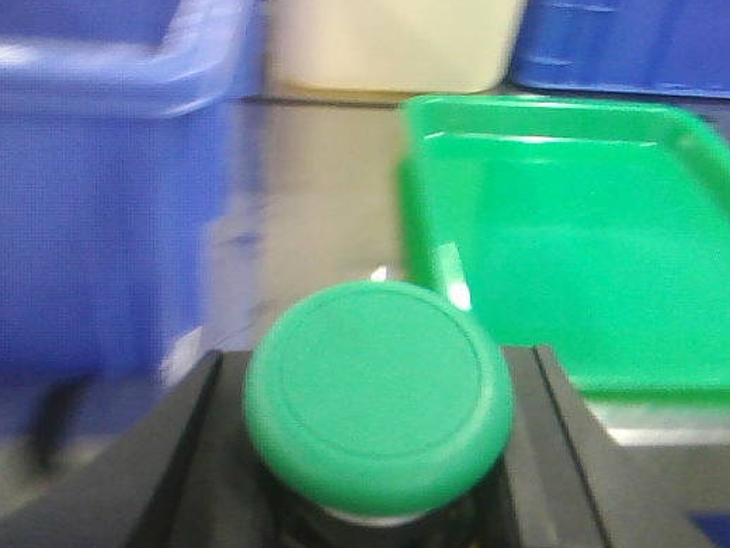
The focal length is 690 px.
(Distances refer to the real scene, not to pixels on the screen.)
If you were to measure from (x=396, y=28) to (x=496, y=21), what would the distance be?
9.3cm

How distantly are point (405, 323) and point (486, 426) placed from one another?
1.9 centimetres

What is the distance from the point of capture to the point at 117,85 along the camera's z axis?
24.7cm

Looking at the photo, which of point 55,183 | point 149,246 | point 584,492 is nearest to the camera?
point 584,492

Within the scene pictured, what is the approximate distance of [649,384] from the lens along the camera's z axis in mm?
338

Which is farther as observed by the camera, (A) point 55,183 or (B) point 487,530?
(A) point 55,183

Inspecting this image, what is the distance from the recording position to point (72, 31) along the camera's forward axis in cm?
64.3

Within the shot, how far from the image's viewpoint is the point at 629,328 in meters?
0.411

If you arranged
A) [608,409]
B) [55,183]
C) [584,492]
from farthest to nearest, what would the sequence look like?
[608,409], [55,183], [584,492]

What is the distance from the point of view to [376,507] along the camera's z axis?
0.270ft

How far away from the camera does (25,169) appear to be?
265 millimetres

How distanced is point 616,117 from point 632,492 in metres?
0.573

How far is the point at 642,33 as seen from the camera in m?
0.651

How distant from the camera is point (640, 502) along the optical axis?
8.0cm

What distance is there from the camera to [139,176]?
0.894 feet

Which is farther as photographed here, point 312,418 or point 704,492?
point 704,492

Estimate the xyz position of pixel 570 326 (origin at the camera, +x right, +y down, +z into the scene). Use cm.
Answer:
(12.1, 3.1, 40.8)

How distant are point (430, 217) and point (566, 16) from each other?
1.069 feet

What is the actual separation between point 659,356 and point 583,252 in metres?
0.098

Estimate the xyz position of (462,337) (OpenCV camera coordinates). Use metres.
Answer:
(0.014, 0.009, 0.097)

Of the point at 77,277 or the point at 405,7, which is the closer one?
the point at 77,277

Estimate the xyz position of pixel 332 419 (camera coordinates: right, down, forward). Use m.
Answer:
(-0.004, 0.018, 0.087)

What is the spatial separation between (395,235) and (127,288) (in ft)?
0.689
